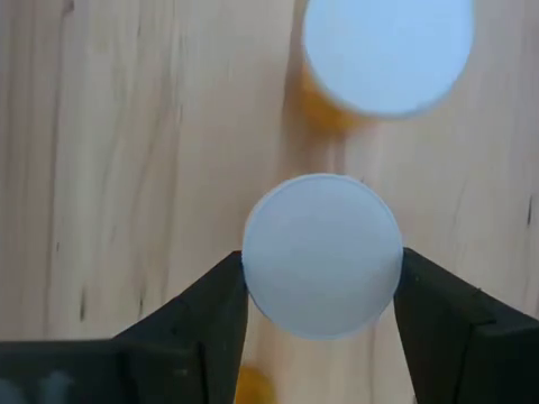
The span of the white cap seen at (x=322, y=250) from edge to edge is 4.1 cm.
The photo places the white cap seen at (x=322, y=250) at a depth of 9.3 cm.
